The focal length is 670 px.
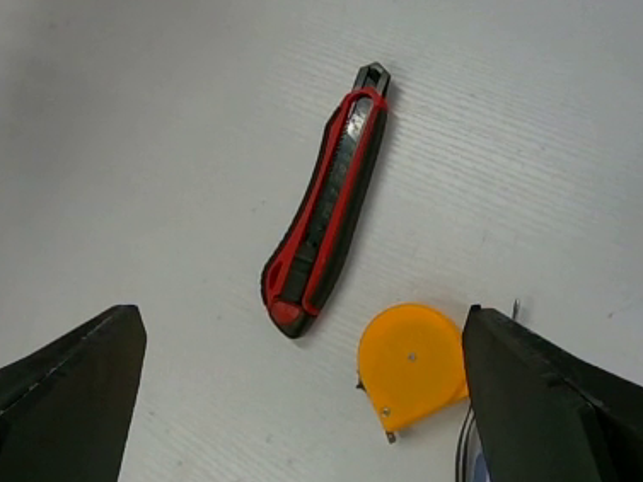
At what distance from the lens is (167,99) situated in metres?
0.446

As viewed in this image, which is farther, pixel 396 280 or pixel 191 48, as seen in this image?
pixel 191 48

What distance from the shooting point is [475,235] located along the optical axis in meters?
0.355

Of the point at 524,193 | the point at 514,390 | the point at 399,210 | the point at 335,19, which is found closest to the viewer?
the point at 514,390

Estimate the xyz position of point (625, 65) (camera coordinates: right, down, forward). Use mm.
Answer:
(154, -89, 342)

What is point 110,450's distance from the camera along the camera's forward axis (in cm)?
12.5

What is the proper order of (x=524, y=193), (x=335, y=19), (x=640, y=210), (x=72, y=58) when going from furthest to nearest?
1. (x=72, y=58)
2. (x=335, y=19)
3. (x=524, y=193)
4. (x=640, y=210)

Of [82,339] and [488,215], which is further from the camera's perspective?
[488,215]

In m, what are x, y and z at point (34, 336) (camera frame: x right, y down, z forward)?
(-0.195, 0.065, 0.452)

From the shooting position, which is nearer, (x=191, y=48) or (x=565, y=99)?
(x=565, y=99)

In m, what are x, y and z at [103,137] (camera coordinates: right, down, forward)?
(-0.152, -0.072, 0.461)

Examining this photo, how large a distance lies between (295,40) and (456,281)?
0.182 meters

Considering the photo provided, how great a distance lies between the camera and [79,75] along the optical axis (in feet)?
1.577

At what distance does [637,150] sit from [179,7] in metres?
0.305

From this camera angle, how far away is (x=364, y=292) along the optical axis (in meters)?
0.372

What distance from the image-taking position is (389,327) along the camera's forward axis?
34.4 centimetres

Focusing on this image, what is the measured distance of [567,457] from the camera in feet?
0.297

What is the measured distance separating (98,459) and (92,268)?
34.6 centimetres

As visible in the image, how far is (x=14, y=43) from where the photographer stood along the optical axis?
51.3 centimetres

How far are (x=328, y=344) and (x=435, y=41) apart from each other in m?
0.182

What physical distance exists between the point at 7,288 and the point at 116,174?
11.6cm

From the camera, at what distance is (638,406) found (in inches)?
3.49

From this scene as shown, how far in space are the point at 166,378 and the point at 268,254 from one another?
0.326 ft
